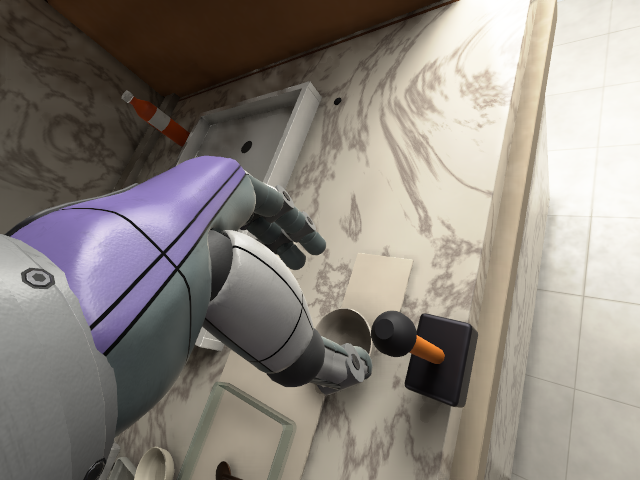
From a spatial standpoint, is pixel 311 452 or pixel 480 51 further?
pixel 480 51

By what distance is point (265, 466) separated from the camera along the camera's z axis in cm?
48.5

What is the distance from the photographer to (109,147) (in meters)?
1.315

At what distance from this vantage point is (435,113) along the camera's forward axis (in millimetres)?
595

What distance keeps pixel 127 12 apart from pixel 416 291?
1258 millimetres

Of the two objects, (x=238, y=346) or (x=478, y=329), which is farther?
(x=478, y=329)

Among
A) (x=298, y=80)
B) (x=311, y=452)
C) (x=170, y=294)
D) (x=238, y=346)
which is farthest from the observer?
(x=298, y=80)

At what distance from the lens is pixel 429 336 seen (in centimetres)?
37.6

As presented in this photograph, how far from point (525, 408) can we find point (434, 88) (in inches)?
41.04

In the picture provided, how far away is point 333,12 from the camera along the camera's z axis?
825mm

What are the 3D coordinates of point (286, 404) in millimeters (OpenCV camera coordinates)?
(-53, 258, 509)

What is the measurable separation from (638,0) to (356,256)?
1.889 m

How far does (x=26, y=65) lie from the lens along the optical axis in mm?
1104

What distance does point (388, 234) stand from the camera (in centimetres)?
54.3

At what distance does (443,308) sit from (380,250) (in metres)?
0.139

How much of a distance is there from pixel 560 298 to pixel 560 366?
0.226m

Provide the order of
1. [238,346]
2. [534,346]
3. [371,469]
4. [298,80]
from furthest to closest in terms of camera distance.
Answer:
[534,346], [298,80], [371,469], [238,346]

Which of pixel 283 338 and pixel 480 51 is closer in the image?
pixel 283 338

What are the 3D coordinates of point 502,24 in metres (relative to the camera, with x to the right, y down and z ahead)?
(0.334, -0.395, 0.594)

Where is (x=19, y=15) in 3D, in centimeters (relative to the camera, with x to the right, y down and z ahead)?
(-100.1, -74.8, 108.1)

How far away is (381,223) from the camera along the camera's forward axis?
1.839 ft

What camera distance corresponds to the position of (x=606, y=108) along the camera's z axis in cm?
129.3

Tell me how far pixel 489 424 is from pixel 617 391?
2.788ft
